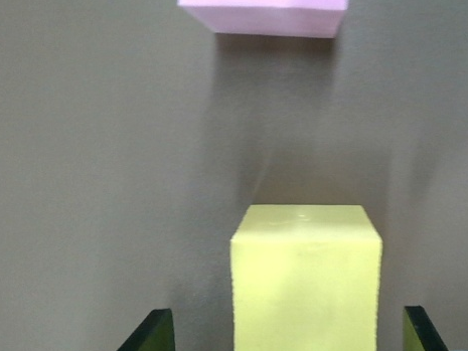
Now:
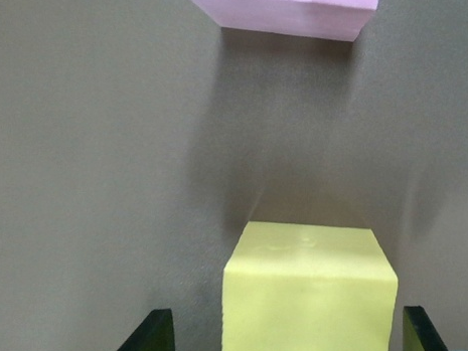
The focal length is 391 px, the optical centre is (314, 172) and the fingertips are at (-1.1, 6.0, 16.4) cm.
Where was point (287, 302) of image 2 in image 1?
[286, 265]
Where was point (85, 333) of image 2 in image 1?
[110, 317]
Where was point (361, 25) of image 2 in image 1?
[337, 23]
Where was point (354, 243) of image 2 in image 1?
[345, 216]
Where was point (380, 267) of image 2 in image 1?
[367, 232]
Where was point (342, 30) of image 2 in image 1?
[321, 29]
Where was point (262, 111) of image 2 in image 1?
[256, 105]
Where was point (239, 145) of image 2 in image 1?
[238, 137]
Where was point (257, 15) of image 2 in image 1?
[246, 21]
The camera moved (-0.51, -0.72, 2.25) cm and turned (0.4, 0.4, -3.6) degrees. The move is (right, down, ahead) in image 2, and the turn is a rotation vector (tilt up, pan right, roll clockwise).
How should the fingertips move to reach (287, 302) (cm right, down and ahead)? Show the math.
Match in image 1: (286, 265)
Lens distortion: small
With the camera's turn undone = (286, 265) rotated by (-0.4, -0.4, 3.6) degrees = (277, 266)
Shift in y = 266 - 302 = -36 px
Pixels from centre = 266 - 172 = 94 px
Depth = (focal length × move down - pixels from centre × move ahead) / shift = (391 × (-0.72) - 94 × 2.25) / (-36) = (-281.52 - 211.5) / (-36) = -493.02 / (-36) = 13.7 cm
Right of the camera = (x - centre x) × depth / focal length = (287 - 314) × 13.7 / 391 = -0.9 cm
Down from the camera = (y - centre y) × depth / focal length = (302 - 172) × 13.7 / 391 = 4.6 cm
From the fingertips = (right, down, depth) - fingertips = (-0.9, 4.6, 13.7) - (-1.1, 6.0, 16.4) = (0.2, -1.4, -2.7) cm
If I closed now, would that point be between the fingertips? maybe
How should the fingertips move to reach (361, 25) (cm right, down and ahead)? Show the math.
Match in image 1: (337, 23)
Lens distortion: small
With the camera's turn undone = (337, 23) rotated by (-0.4, -0.4, 3.6) degrees = (343, 28)
Shift in x = 343 - 361 = -18 px
Pixels from centre = 343 - 314 = 29 px
Depth = (focal length × move right - pixels from centre × move ahead) / shift = (391 × (-0.51) - 29 × 2.25) / (-18) = (-199.41 - 65.25) / (-18) = -264.66 / (-18) = 14.7 cm
Right of the camera = (x - centre x) × depth / focal length = (361 - 314) × 14.7 / 391 = 1.8 cm
Down from the camera = (y - centre y) × depth / focal length = (25 - 172) × 14.7 / 391 = -5.5 cm
From the fingertips = (right, down, depth) - fingertips = (1.8, -5.5, 14.7) - (-1.1, 6.0, 16.4) = (2.9, -11.5, -1.7) cm
If I closed now, would that point be between the fingertips? no
